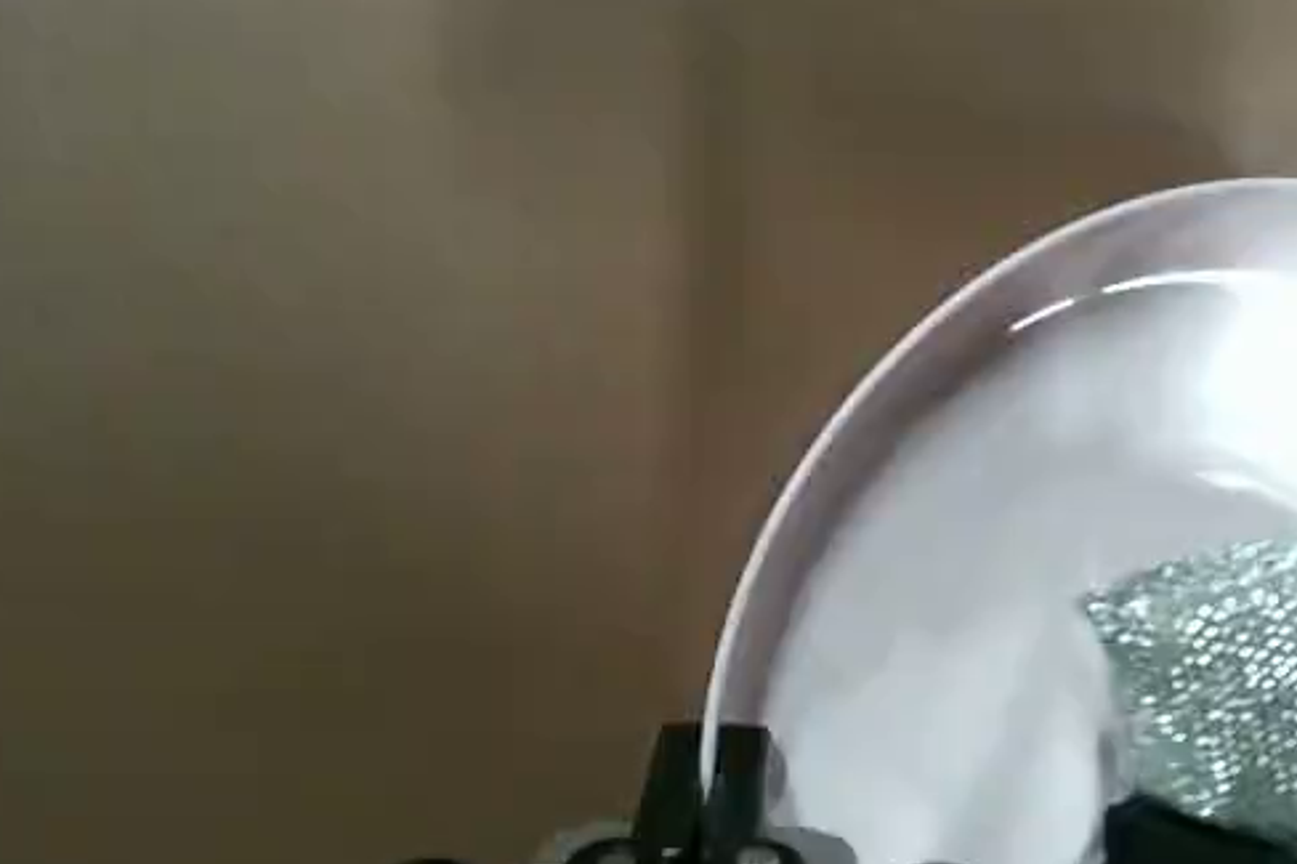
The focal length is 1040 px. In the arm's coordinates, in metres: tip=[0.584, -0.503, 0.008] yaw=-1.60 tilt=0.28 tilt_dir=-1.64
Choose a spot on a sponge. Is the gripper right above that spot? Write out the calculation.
Sponge: at (1282, 663)
Going straight down, the gripper lands at: (708, 763)
Offset right in the image ≈ 0.098 m
Offset up in the image ≈ 0.010 m
Image right, in the arm's axes = (cos(yaw), sin(yaw)) = (cos(-1.60), sin(-1.60)) = (-0.029, -1.000)
Image up, in the arm's axes = (-sin(yaw), cos(yaw)) = (1.000, -0.029)
Move = offset right · image right + offset up · image up = 0.098 · (-0.029, -1.000) + 0.010 · (1.000, -0.029) = (0.007, -0.098) m
New position = tip + move = (0.584, -0.503) + (0.007, -0.098) = (0.591, -0.601) m
Length of the move = √(0.007² + (-0.098)²) = 0.098 m
Lined up (within 0.02 m)? 0.098 ≥ 0.02, so no
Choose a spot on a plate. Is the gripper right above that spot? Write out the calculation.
Plate: at (1168, 434)
Going straight down, the gripper lands at: (708, 763)
Offset right in the image ≈ 0.078 m
Offset up in the image ≈ 0.049 m
Image right, in the arm's axes = (cos(yaw), sin(yaw)) = (cos(-1.60), sin(-1.60)) = (-0.029, -1.000)
Image up, in the arm's axes = (-sin(yaw), cos(yaw)) = (1.000, -0.029)
Move = offset right · image right + offset up · image up = 0.078 · (-0.029, -1.000) + 0.049 · (1.000, -0.029) = (0.047, -0.079) m
New position = tip + move = (0.584, -0.503) + (0.047, -0.079) = (0.631, -0.582) m
Length of the move = √(0.047² + (-0.079)²) = 0.092 m
Lined up (within 0.02 m)? 0.092 ≥ 0.02, so no
